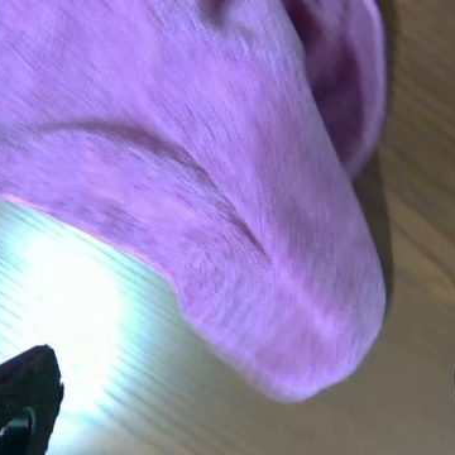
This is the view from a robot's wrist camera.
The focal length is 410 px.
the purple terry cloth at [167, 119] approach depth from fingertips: 154 mm
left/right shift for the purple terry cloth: 47 mm left
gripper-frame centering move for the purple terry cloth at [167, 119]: 47 mm left, 31 mm up
